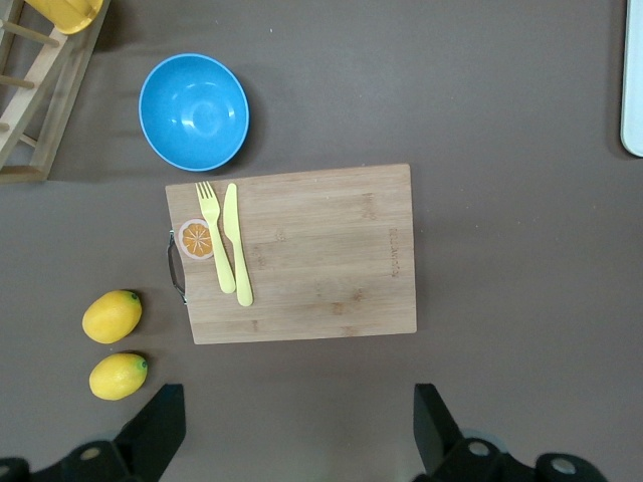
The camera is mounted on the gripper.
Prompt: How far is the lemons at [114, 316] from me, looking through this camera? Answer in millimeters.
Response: It's roughly 543 millimeters from the lens.

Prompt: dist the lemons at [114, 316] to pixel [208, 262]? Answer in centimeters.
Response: It comes to 15.2 centimeters.

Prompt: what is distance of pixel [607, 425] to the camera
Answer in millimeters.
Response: It's about 581 millimeters away.

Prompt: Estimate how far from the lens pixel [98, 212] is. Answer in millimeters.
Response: Somewhere near 561 millimeters.

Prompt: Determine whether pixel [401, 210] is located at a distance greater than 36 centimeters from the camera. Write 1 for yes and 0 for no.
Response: 1

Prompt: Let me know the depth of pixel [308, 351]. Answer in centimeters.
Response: I'd estimate 58.7 centimeters.

